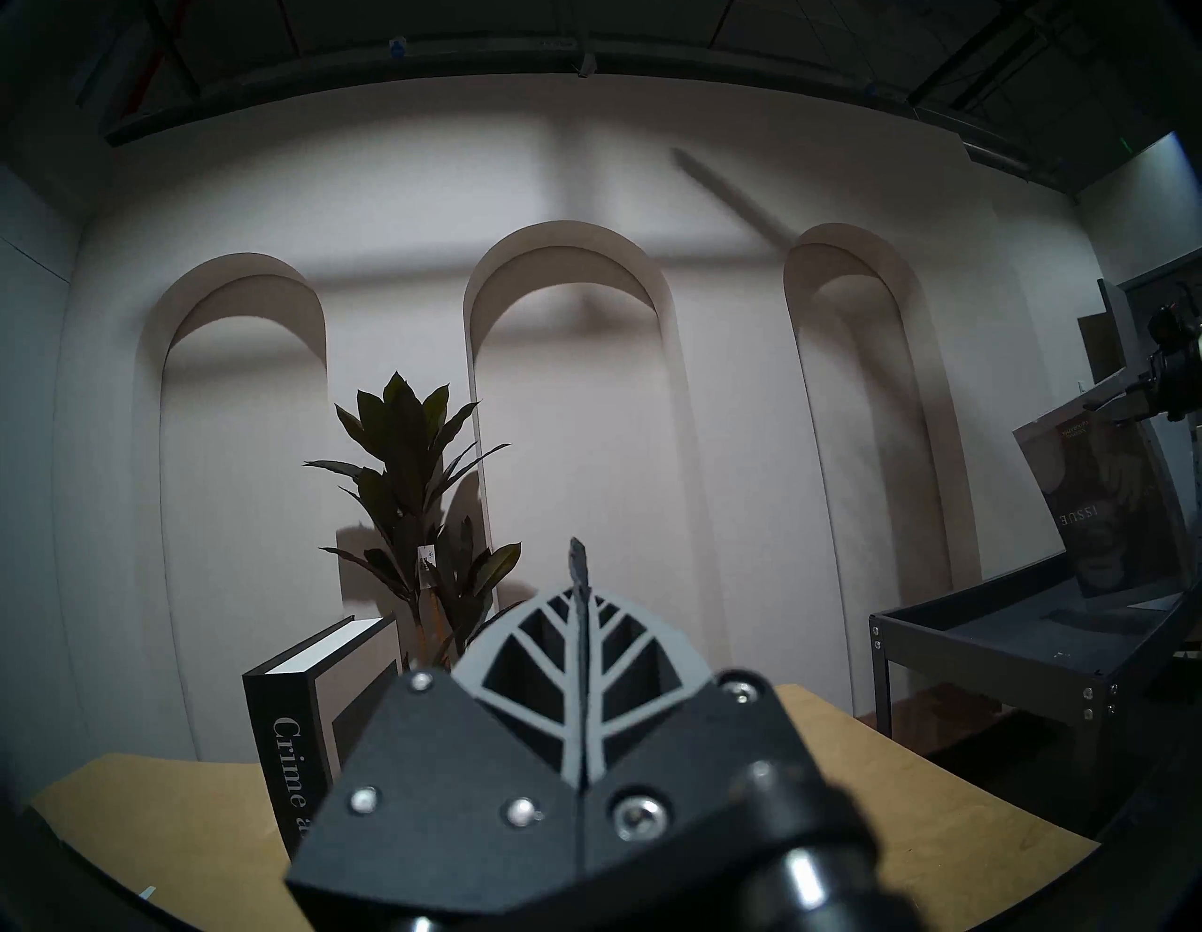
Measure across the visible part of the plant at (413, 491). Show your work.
Physical span: about 70.9 cm
Opposite edges: (342, 409), (495, 586)
Span in pixels = sqrt((495 - 342)^2 + (586 - 409)^2) = 234 px
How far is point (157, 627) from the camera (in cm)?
139.3
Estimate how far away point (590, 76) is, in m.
1.825
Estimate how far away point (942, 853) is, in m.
0.282
